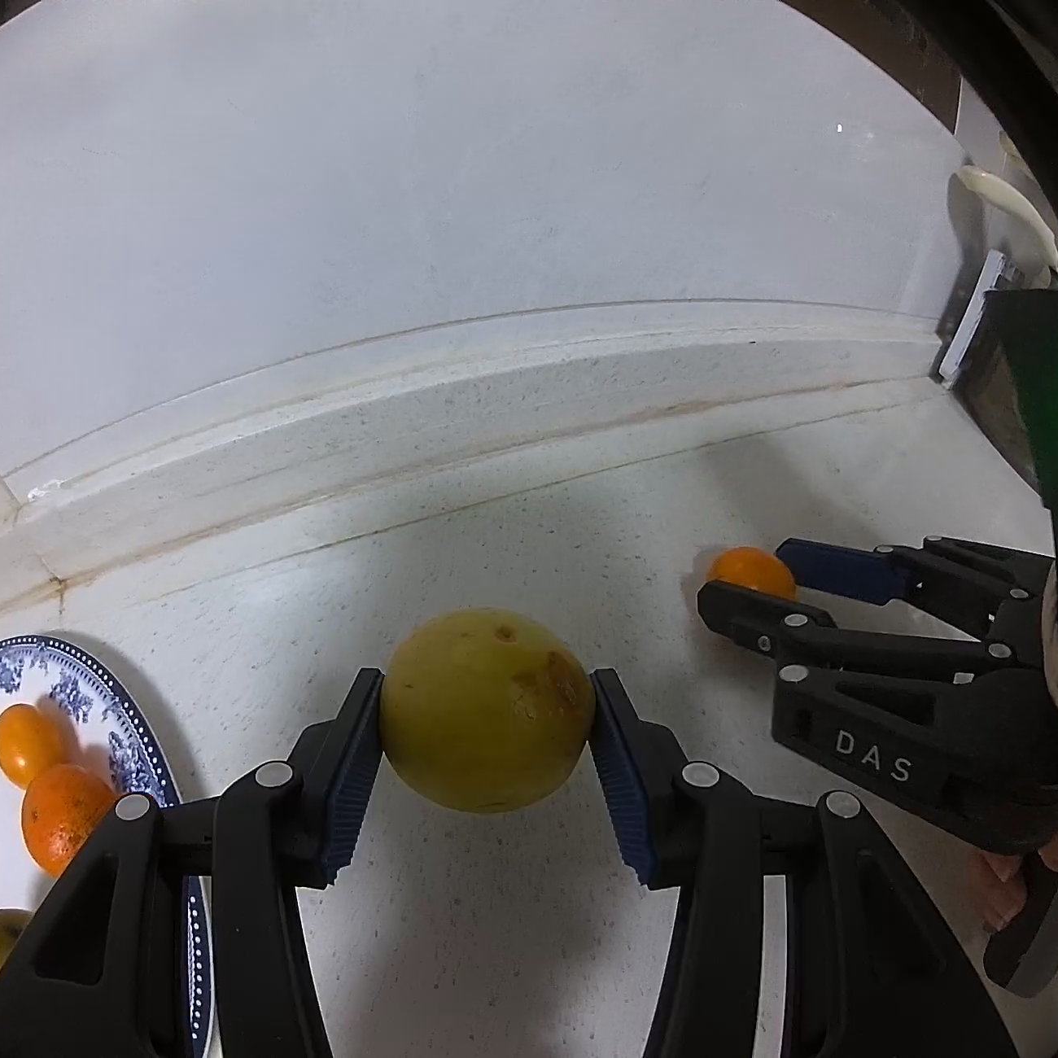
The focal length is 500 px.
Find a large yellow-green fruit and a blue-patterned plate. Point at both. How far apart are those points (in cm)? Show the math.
Large yellow-green fruit: at (483, 710), depth ~ 8.7 cm
Blue-patterned plate: at (110, 736), depth ~ 13.0 cm
Gap in the image plane ~ 13.6 cm
Depth gap = 13.0 - 8.7 = 4.3 cm
Total distance = sqrt(gap in the image plane**2 + depth gap**2) = sqrt(13.6**2 + 4.3**2) = 14.3 cm
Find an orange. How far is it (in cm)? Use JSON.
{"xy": [751, 570], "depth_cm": 15.7}
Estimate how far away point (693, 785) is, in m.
0.069
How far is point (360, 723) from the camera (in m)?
0.091
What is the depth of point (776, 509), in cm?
21.3
